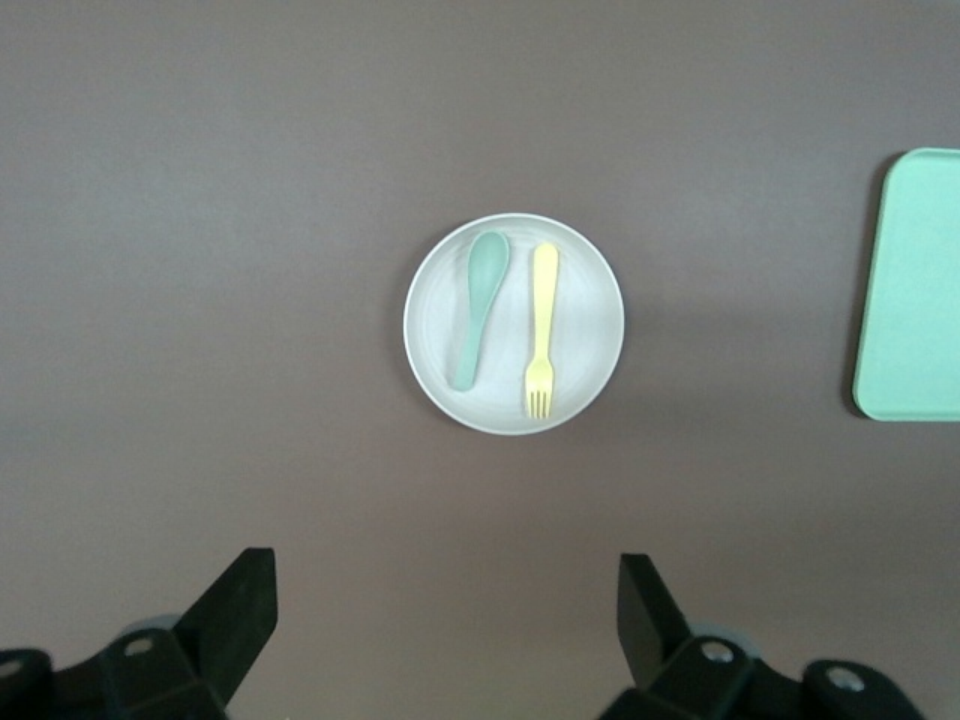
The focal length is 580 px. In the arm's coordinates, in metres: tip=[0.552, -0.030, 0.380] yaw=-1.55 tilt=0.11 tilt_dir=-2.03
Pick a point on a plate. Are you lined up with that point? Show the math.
Plate: at (584, 321)
Going straight down, the gripper lands at: (433, 377)
Error right in the image: about 0.143 m
Error up in the image: about 0.049 m
Image right, in the arm's axes = (cos(yaw), sin(yaw)) = (cos(-1.55), sin(-1.55)) = (0.021, -1.000)
Image up, in the arm's axes = (-sin(yaw), cos(yaw)) = (1.000, 0.021)
Move = error right * image right + error up * image up = 0.143 * (0.021, -1.000) + 0.049 * (1.000, 0.021) = (0.052, -0.142) m
Target = tip + move = (0.552, -0.030) + (0.052, -0.142) = (0.604, -0.172) m
Distance to move = sqrt(0.052^2 + (-0.142)^2) = 0.151 m
Lined up (within 0.02 m)? 0.151 >= 0.02, so no
